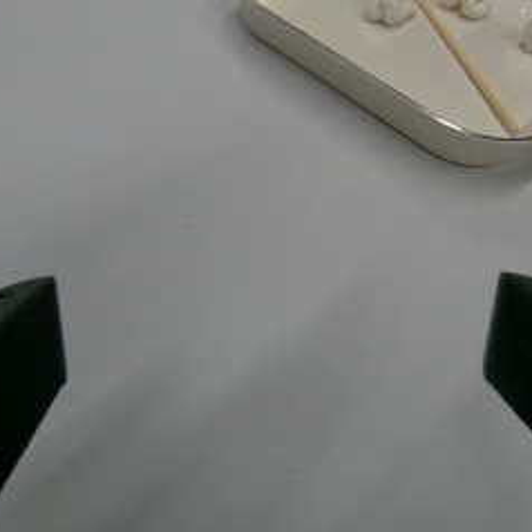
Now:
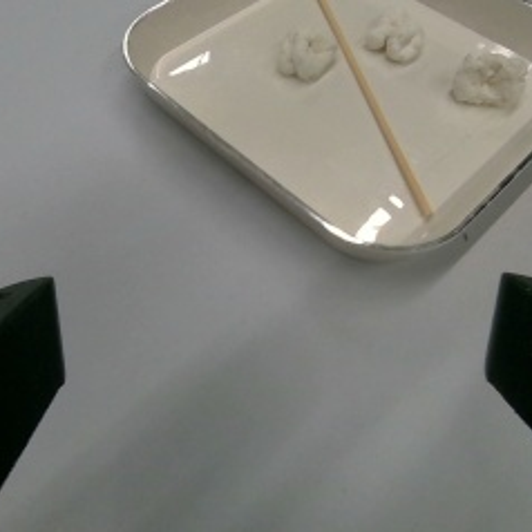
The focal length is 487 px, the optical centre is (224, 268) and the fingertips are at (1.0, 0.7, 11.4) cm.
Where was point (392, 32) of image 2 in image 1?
out of view
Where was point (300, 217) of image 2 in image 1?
[401, 125]
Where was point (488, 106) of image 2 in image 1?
out of view
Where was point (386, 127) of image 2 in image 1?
[468, 64]
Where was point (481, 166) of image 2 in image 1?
out of view
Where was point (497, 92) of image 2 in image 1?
out of view
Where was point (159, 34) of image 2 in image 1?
out of view
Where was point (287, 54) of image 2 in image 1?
[376, 1]
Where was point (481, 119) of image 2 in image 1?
out of view
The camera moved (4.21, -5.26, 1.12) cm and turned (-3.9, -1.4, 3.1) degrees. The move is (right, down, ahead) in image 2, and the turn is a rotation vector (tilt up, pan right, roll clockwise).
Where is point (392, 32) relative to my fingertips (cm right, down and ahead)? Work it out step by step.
Match in image 1: out of view, so can't triangulate
Estimated depth: about 20.8 cm
Right of the camera: about 7.3 cm
Down from the camera: about -10.2 cm
Offset = (right, down, depth) - fingertips = (7.3, -10.2, 20.8) - (1.0, 0.7, 11.4) = (6.3, -10.9, 9.4) cm
Between the fingers? no
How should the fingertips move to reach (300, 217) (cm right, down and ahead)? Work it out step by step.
Match in image 1: (401, 125)
Lens distortion: small
Without the rotation = (401, 125) rotated by (3.9, 1.4, -3.1) degrees = (410, 77)
Parallax in y = 77 - 217 = -140 px
Pixels from centre = 77 - 268 = -191 px
Depth = (focal length * move down - pixels from centre * move ahead) / parallax = (487 * (-5.26) - (-191) * 1.12) / (-140) = (-2561.62 - (-213.92)) / (-140) = -2347.7 / (-140) = 16.8 cm
Right of the camera = (x - centre x) * depth / focal length = (300 - 224) * 16.8 / 487 = 2.6 cm
Down from the camera = (y - centre y) * depth / focal length = (217 - 268) * 16.8 / 487 = -1.8 cm
Offset = (right, down, depth) - fingertips = (2.6, -1.8, 16.8) - (1.0, 0.7, 11.4) = (1.6, -2.5, 5.4) cm
Between the fingers? no
